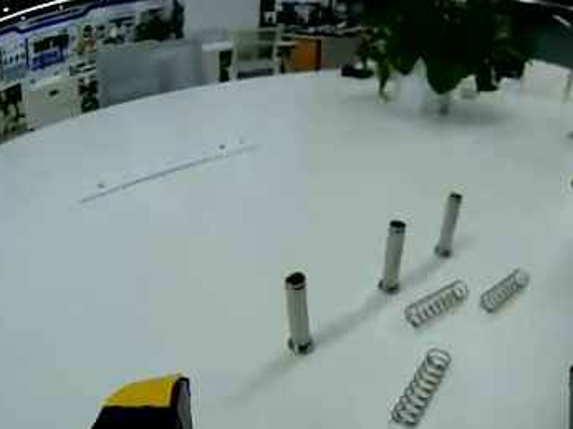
Could you check which is nearer to the camera, the spot at column 288, row 181 or the spot at column 305, row 351? -> the spot at column 305, row 351
Let me know whether the spot at column 222, row 100 is farther from the camera than 200 cm. (yes/no) -> no
Tell me by how much the spot at column 139, row 106 is farther from the camera than the spot at column 232, row 368. [centimetres] -> 64.7 cm
Quick one: the spot at column 345, row 295 nearer the lens than the spot at column 340, row 42? (yes/no) -> yes
How far do you reckon the spot at column 305, row 351 is from the spot at column 345, row 295 in centimetres? -> 6.1 cm
how far is the spot at column 232, row 368 from the spot at column 139, row 106 in real life
[centimetres] -> 83.2 cm
Let me check the distance from the spot at column 222, row 100 to the spot at column 288, row 181. [centimetres] -> 51.2 cm
